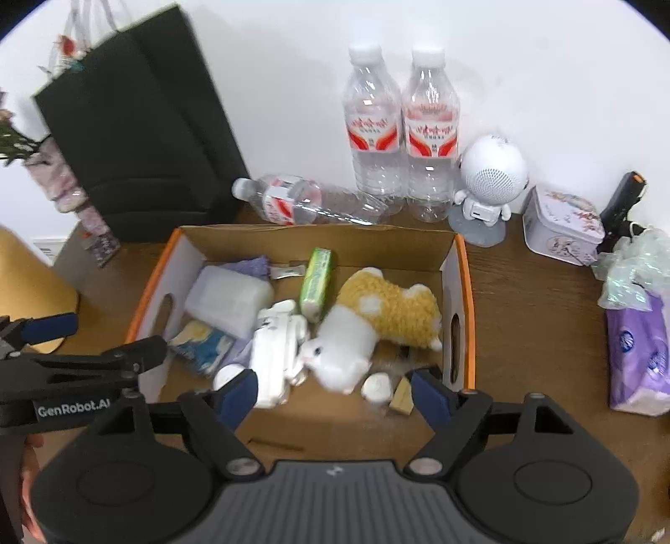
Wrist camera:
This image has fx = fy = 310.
Are the camera and the spot at pixel (359, 365) separated by more than 41 cm? Answer yes or no.
no
What's the camera depth reading for the spot at pixel (138, 283)? A rough figure will do.
40 cm
Taking depth into account, what's the distance between the spot at pixel (359, 365) and the spot at pixel (485, 251)? A rough figure will do.
23 cm
For this photo, is the spot at pixel (235, 521) or the spot at pixel (336, 190) closer to the camera?
the spot at pixel (235, 521)
What's the camera's distance to the spot at pixel (332, 76)? A rough figure will do.
29 cm
At what distance from the camera does the spot at pixel (197, 283) appear? A rough figure will do.
33 cm
Distance of the spot at pixel (485, 251) from the lens? A rough figure will do.
36 cm
Measure how far the spot at pixel (138, 283) and the spot at pixel (235, 521) are from each other. A rough figure will do.
47 cm
